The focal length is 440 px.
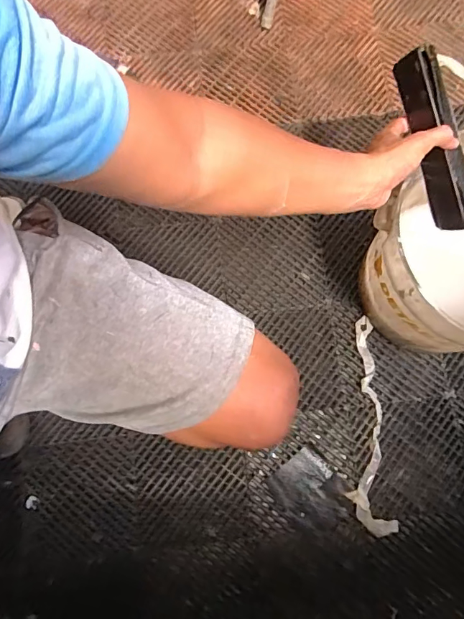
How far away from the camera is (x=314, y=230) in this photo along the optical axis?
0.90m

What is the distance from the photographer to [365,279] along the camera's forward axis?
0.80 metres

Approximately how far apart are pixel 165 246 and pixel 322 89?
1.592ft

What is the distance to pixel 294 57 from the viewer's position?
3.190 feet

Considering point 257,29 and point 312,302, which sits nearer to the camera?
point 312,302

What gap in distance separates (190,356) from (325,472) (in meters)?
0.46

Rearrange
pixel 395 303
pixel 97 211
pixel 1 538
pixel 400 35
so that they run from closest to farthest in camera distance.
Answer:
pixel 395 303
pixel 1 538
pixel 97 211
pixel 400 35

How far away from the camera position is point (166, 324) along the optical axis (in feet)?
1.59

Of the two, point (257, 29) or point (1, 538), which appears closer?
point (1, 538)

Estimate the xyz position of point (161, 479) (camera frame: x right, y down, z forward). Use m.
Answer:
(-0.129, 0.309, 0.804)

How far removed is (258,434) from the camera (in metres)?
0.50

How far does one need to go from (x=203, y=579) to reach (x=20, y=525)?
1.102ft

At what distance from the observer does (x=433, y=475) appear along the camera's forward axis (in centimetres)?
81.0

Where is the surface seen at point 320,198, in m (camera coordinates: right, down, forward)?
(0.095, -0.119, 0.476)

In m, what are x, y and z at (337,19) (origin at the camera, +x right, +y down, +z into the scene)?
(0.236, -0.646, 0.983)

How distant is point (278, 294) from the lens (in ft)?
2.87

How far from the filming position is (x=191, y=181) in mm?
360

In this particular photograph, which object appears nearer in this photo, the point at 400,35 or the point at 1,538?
the point at 1,538

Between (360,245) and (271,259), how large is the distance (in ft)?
0.60

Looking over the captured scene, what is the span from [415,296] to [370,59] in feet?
2.15

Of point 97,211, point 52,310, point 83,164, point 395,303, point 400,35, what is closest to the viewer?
point 83,164

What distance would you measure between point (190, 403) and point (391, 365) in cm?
51.0

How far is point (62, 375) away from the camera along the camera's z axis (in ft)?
1.65
